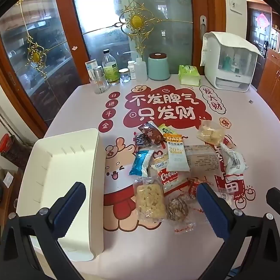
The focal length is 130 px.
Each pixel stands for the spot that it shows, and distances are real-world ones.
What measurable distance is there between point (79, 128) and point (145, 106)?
264 mm

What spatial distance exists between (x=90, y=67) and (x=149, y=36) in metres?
0.358

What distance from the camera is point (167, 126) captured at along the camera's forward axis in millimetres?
412

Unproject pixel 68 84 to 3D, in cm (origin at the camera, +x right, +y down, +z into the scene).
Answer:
(-49.1, -38.8, 76.0)

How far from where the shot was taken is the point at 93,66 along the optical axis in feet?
2.016

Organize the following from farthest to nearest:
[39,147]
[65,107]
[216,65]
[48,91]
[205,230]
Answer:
[48,91]
[65,107]
[216,65]
[39,147]
[205,230]

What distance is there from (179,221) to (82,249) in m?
0.227

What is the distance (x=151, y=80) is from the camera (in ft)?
2.054

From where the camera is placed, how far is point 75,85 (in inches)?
30.35

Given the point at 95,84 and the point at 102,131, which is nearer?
the point at 102,131

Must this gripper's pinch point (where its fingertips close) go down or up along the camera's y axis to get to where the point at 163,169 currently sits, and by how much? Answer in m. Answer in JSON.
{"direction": "down", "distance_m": 0.027}

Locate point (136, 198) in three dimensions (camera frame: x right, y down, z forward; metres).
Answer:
(-0.009, 0.128, 0.273)

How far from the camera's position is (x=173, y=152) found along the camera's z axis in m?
0.294

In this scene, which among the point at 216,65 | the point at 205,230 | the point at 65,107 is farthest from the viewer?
the point at 65,107

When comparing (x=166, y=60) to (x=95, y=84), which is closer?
(x=166, y=60)

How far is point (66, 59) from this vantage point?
0.613 m

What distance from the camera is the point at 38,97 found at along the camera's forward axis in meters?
0.805

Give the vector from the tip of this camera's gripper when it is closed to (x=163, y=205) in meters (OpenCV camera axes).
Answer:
(0.049, 0.092, 0.117)

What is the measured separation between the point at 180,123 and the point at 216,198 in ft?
1.188

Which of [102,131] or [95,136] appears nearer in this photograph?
[95,136]

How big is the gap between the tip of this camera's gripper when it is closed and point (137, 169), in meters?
0.183

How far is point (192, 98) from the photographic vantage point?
1.636ft

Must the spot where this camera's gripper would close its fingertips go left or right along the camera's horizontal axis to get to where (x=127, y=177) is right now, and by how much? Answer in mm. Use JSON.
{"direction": "left", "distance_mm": 30}

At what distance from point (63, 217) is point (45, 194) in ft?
1.155

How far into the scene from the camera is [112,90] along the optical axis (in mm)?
605

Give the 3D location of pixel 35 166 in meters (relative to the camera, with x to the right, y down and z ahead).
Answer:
(-0.320, 0.075, 0.303)

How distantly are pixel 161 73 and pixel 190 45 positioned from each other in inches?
10.05
